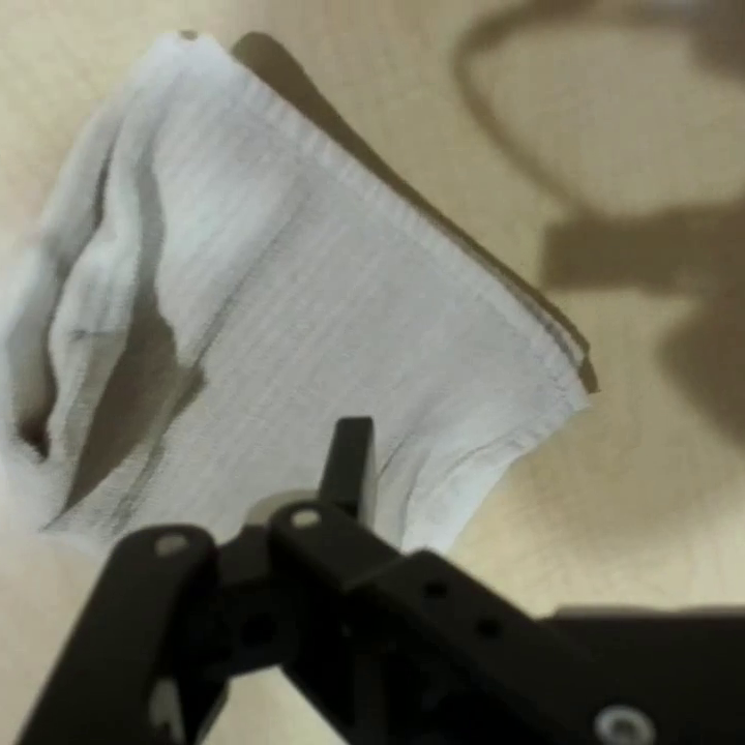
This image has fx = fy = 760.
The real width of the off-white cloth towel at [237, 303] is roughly 20.6 cm.
